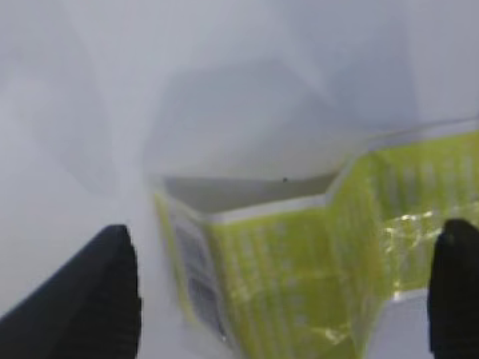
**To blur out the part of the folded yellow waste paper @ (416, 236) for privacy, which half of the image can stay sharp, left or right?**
left

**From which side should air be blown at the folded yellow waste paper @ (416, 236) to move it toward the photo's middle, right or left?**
right

